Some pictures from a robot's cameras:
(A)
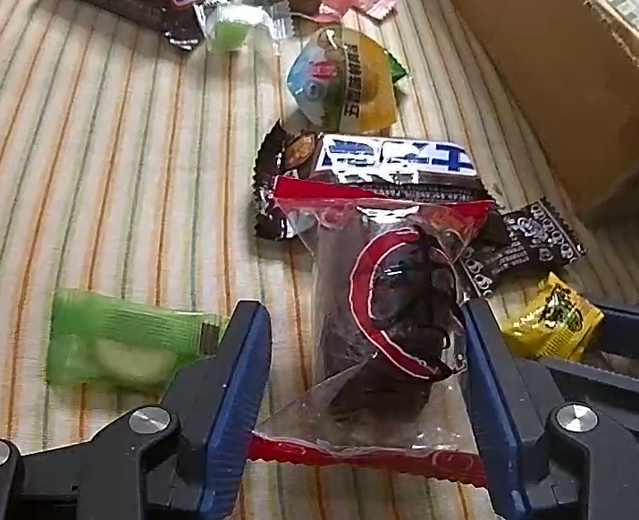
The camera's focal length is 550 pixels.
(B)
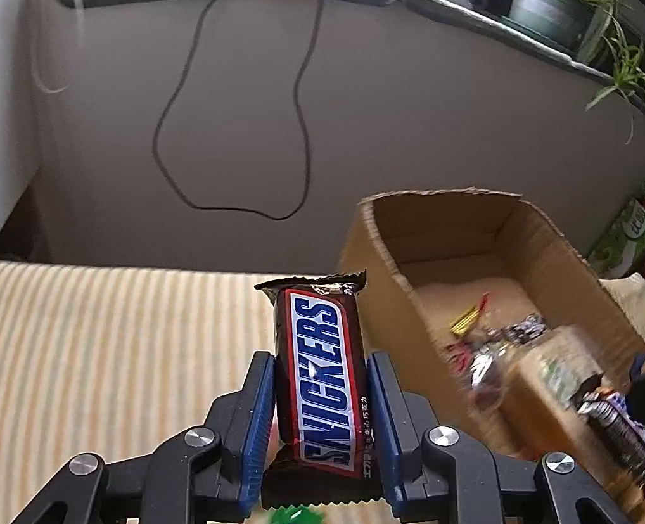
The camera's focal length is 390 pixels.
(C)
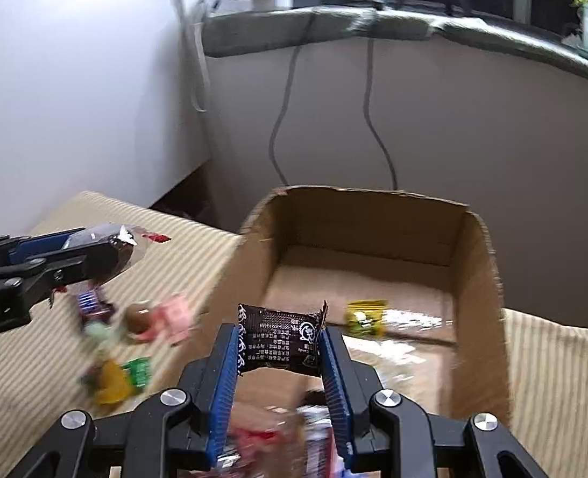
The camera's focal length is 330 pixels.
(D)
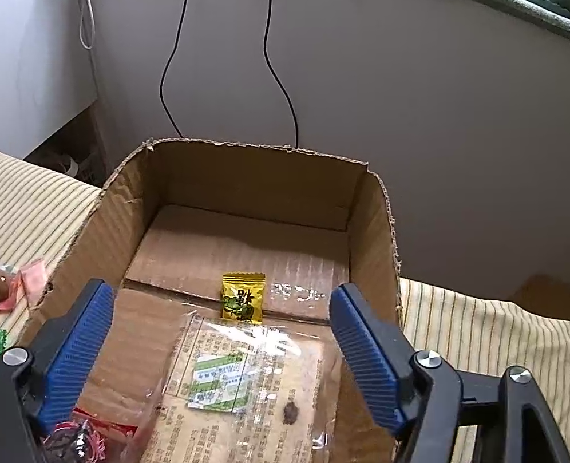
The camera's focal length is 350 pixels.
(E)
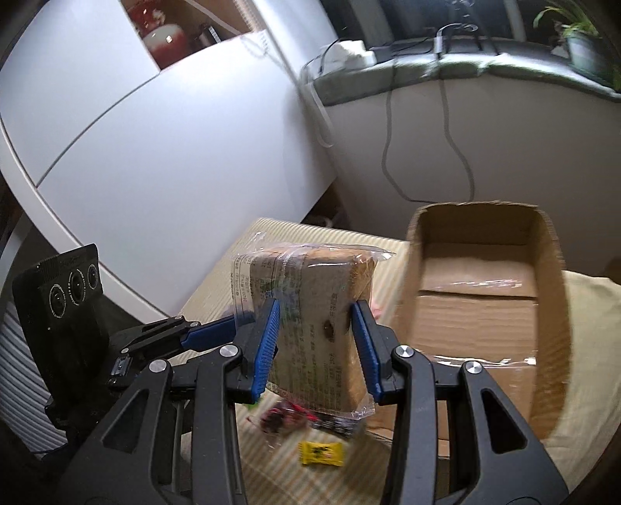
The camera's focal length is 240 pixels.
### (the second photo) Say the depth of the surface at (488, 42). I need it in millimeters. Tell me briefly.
Close to 448 mm.

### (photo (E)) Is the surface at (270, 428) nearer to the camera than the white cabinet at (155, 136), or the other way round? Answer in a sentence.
The surface at (270, 428) is in front.

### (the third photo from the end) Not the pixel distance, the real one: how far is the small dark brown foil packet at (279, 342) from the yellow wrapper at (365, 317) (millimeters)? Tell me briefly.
About 129 mm apart.

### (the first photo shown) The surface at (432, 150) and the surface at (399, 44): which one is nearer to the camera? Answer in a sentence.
The surface at (432, 150) is closer to the camera.

